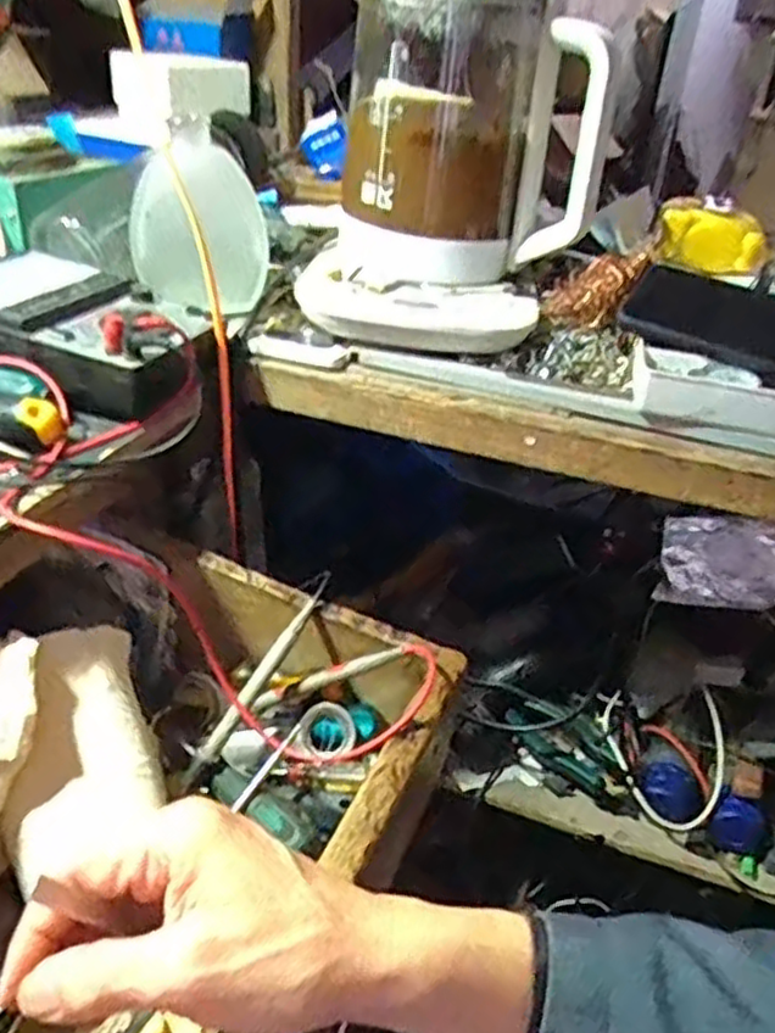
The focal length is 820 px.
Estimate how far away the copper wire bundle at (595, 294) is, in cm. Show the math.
Endpoints: (552, 325), (648, 254)
Real size ≈ 8.5 cm
Size in the image = √((648 − 552)² + (325 − 254)²) = 119 px
Distance = focal length × real size ÷ size in the image = 820 × 8.5 ÷ 119 = 58.6 cm
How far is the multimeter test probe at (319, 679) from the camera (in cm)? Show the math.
Endpoints: (252, 707), (403, 651)
Real size ≈ 9.8 cm
Size in the image = √((403 − 252)² + (707 − 651)²) = 161 px
Distance = focal length × real size ÷ size in the image = 820 × 9.8 ÷ 161 = 49.9 cm
